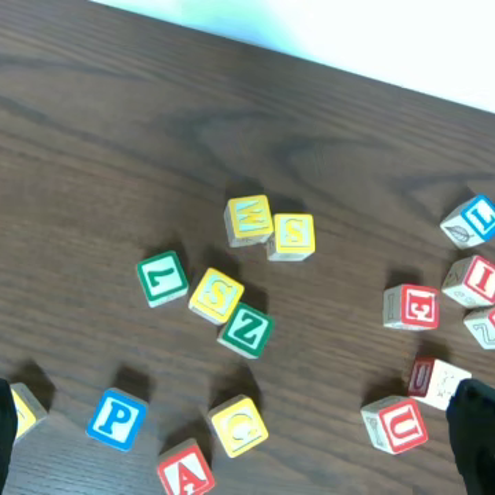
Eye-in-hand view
**How much lateral travel brings the tool tip in line with the blue-lettered cube seen at (120, 414)? In inches, please. Count left as positive.**
2.8

**side-to-side offset of the yellow block seen at (239, 426) from fingertips
In inches, please. Positive means left.**
-0.3

**Wrist camera view: which way, up or down, to aim the gripper at the yellow block seen at (239, 426)?**
down

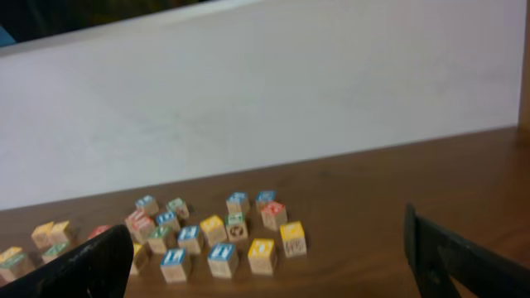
**How much lateral travel brings the tool tip in line with the blue-lettered cube seen at (175, 265)? In inches, please. Positive means left.**
4.6

**side-to-side offset of the yellow block seen at (291, 230) from fingertips
In inches, please. Use signs: + is left.**
-1.6

**Wrist camera view: which way, up or down, to aim the gripper at the blue-lettered cube seen at (175, 265)?**
down

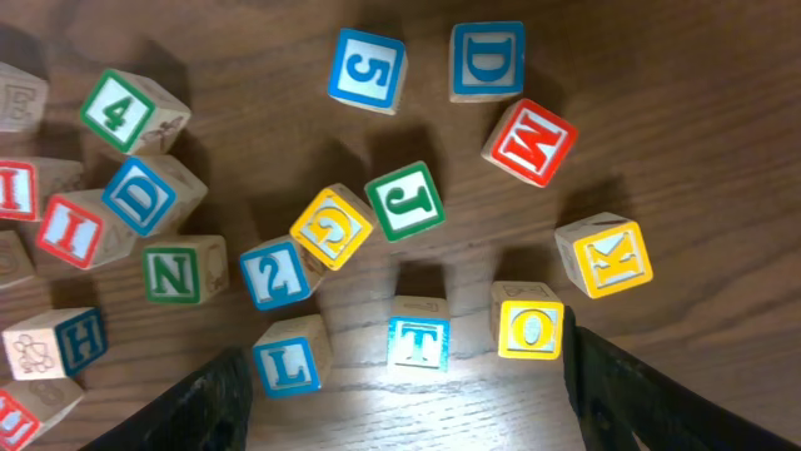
**How much lateral travel brings the tool tip in line with the yellow block seen at (329, 229)? In inches, please. Use signs: + is left.**
1.3

**side-to-side offset of the blue-lettered cube seen at (293, 356) from fingertips
In inches, please. Count left as positive.**
2.1

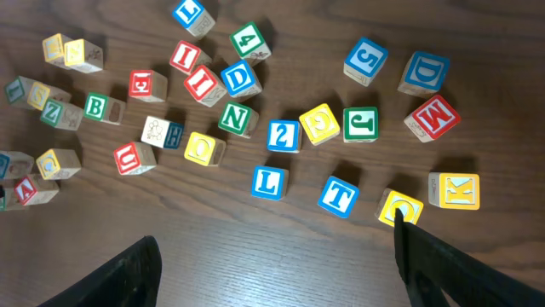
**How much lateral travel brings the tool tip in line with the blue-lettered cube seen at (341, 193)? In inches, please. Use signs: + is left.**
-2.6

**side-to-side offset of the yellow block seen at (318, 122) from fingertips
In inches, please. Use signs: + is left.**
-1.8

